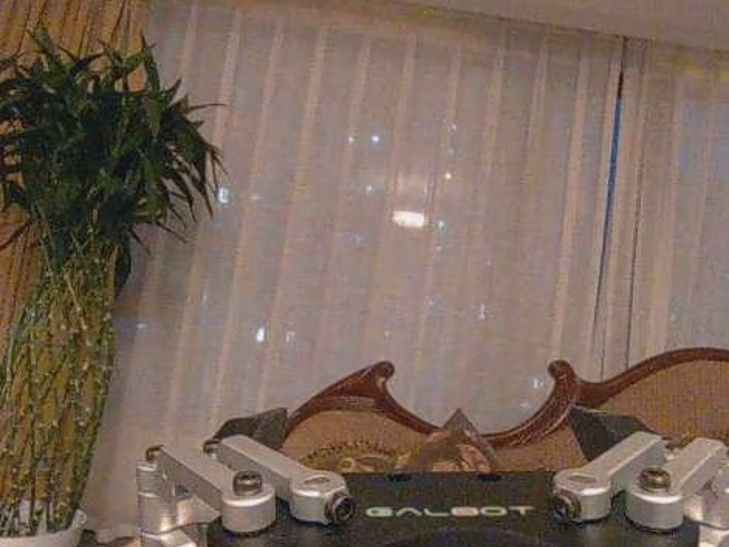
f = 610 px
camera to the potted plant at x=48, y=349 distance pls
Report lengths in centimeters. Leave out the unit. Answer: 177.7
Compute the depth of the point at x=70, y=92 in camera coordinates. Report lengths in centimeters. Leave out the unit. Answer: 175.1
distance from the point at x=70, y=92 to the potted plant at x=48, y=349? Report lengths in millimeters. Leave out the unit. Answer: 728
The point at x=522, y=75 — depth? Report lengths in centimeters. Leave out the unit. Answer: 263.5
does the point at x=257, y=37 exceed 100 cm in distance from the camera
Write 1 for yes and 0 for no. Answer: 1
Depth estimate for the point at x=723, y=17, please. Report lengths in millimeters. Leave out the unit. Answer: 2182
